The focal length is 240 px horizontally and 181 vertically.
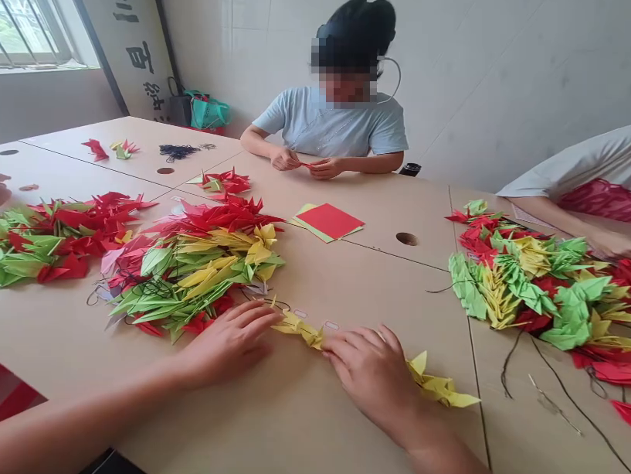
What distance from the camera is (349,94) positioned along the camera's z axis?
764 millimetres

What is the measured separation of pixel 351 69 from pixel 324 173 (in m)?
0.399

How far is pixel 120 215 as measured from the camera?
43.4 cm

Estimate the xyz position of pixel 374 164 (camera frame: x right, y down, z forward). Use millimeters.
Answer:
(184, -316, 853)

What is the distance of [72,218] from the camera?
0.380m

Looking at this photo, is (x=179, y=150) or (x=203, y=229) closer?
(x=203, y=229)

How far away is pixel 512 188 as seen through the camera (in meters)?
0.946

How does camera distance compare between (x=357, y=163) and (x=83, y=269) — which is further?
(x=357, y=163)

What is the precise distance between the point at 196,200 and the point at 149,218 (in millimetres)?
132

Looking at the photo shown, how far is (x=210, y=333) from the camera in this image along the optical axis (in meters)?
0.291

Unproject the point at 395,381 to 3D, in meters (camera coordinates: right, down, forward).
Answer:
(0.075, 0.190, 0.282)

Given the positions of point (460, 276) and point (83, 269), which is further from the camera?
point (460, 276)

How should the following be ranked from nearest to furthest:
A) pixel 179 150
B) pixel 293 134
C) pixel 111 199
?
pixel 111 199
pixel 179 150
pixel 293 134

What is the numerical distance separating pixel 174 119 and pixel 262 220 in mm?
1891

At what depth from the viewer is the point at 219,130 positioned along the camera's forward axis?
181.8 centimetres

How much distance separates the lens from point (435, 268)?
1.927 feet

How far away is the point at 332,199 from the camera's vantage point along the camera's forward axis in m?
0.717

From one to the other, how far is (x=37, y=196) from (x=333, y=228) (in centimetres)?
75.0

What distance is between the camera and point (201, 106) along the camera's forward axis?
5.152 feet

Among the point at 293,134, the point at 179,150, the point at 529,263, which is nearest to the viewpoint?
the point at 529,263

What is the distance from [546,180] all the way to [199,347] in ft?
3.504

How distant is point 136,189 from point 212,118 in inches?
59.89

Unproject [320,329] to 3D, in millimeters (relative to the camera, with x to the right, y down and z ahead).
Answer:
(4, 176, 376)
